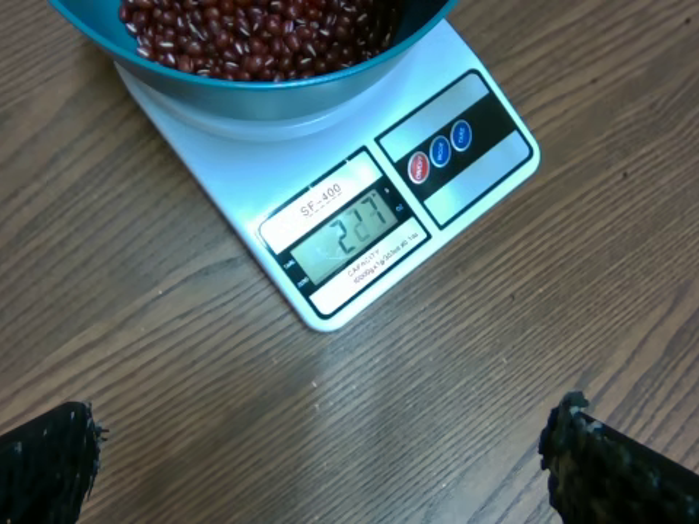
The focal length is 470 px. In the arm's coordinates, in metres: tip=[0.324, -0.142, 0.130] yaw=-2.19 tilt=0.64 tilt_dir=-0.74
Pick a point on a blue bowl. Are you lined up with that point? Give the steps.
Blue bowl: pixel (246, 101)
Where the gripper would land if it went straight down: (302, 381)
Offset right in the picture ≈ -0.023 m
Offset up in the picture ≈ 0.098 m
Picture right, in the arm's axes = (cos(yaw), sin(yaw)) = (cos(-2.19), sin(-2.19)) = (-0.580, -0.814)
Picture up, in the arm's axes = (-sin(yaw), cos(yaw)) = (0.814, -0.580)
Move = offset right * picture right + offset up * picture up = -0.023 * (-0.580, -0.814) + 0.098 * (0.814, -0.580) = (0.093, -0.038) m
New position = tip + move = (0.324, -0.142) + (0.093, -0.038) = (0.417, -0.180) m
Length of the move = sqrt(0.093^2 + (-0.038)^2) = 0.100 m
Lined up (within 0.02 m)? 0.100 >= 0.02, so no
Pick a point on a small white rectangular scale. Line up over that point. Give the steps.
Small white rectangular scale: pixel (344, 198)
Where the gripper would land if it went straight down: (302, 381)
Offset right in the picture ≈ 0.018 m
Offset up in the picture ≈ 0.087 m
Picture right, in the arm's axes = (cos(yaw), sin(yaw)) = (cos(-2.19), sin(-2.19)) = (-0.580, -0.814)
Picture up, in the arm's axes = (-sin(yaw), cos(yaw)) = (0.814, -0.580)
Move = offset right * picture right + offset up * picture up = 0.018 * (-0.580, -0.814) + 0.087 * (0.814, -0.580) = (0.060, -0.065) m
New position = tip + move = (0.324, -0.142) + (0.060, -0.065) = (0.384, -0.207) m
Length of the move = sqrt(0.060^2 + (-0.065)^2) = 0.088 m
Already lined up (within 0.02 m)? 0.088 >= 0.02, so no
